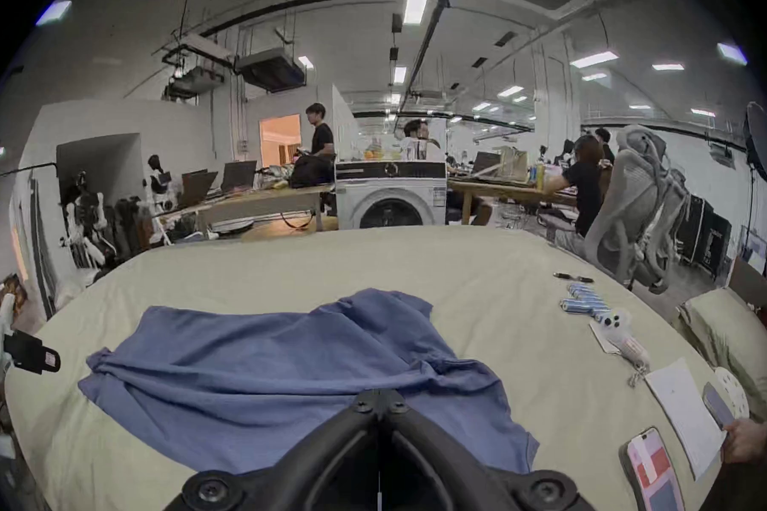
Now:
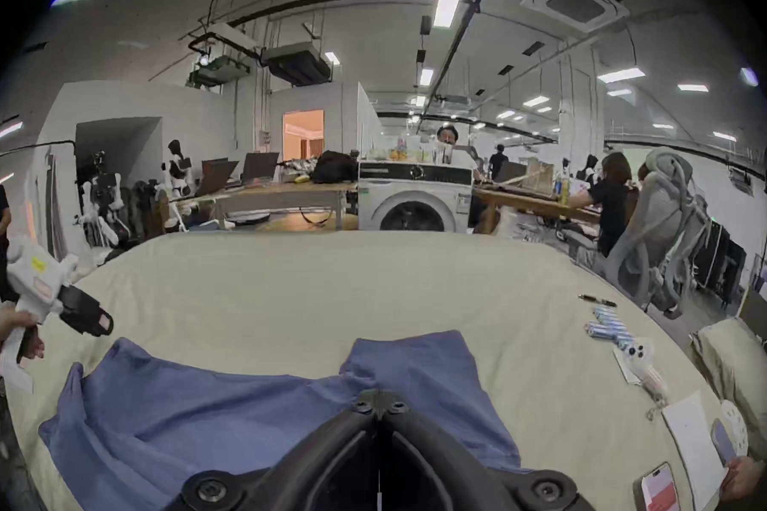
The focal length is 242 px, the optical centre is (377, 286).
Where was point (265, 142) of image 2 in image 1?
[243, 151]
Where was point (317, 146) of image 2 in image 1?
[296, 151]
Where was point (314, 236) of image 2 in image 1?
[295, 240]
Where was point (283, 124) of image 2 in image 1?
[260, 132]
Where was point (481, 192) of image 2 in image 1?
[457, 184]
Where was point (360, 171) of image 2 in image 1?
[336, 173]
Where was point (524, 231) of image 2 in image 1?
[506, 220]
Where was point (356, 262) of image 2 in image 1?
[335, 260]
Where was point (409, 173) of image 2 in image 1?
[384, 171]
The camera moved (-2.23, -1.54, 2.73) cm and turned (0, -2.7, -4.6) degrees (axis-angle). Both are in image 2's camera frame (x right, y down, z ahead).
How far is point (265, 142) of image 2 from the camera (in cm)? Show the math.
Same point in image 1: (243, 151)
Lens distortion: too large to triangulate
Depth by eye ~ 496.7 cm
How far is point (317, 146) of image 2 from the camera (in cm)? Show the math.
Same point in image 1: (296, 151)
Lens distortion: too large to triangulate
Depth by eye ~ 549.7 cm
